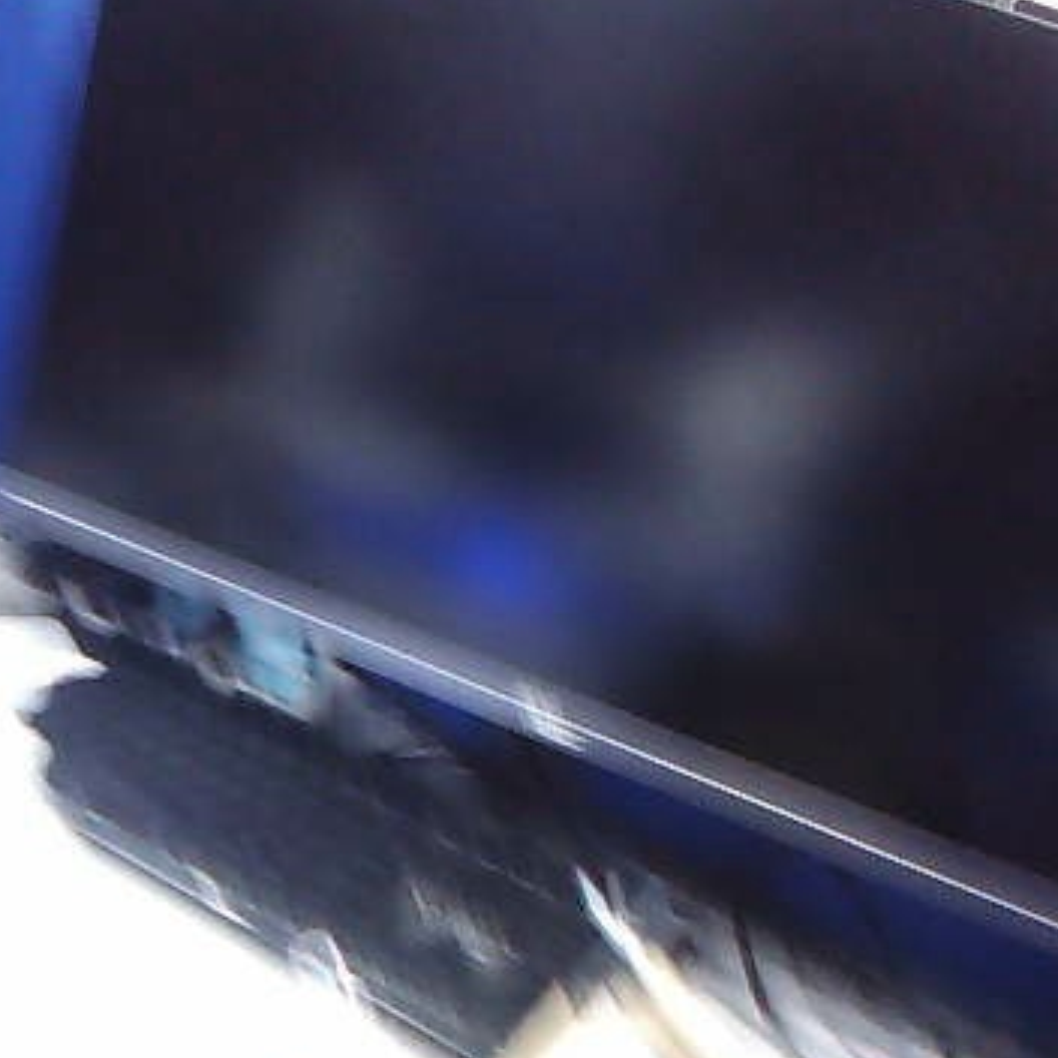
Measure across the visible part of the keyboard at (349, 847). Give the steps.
Physical size ≈ 30.0 cm
Endpoints: (79, 683), (564, 978)
Size in pixels = √((564 − 79)² + (978 − 683)²) = 568 px
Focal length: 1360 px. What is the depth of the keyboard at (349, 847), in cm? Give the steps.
Distance = focal length × physical size / size in pixels = 1360 × 30.0 / 568 = 71.8 cm
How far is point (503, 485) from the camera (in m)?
0.620
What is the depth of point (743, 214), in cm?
54.8
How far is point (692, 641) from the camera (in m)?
0.625
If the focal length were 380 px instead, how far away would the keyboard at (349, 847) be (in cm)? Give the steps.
Distance = focal length × physical size / size in pixels = 380 × 30.0 / 568 = 20.1 cm
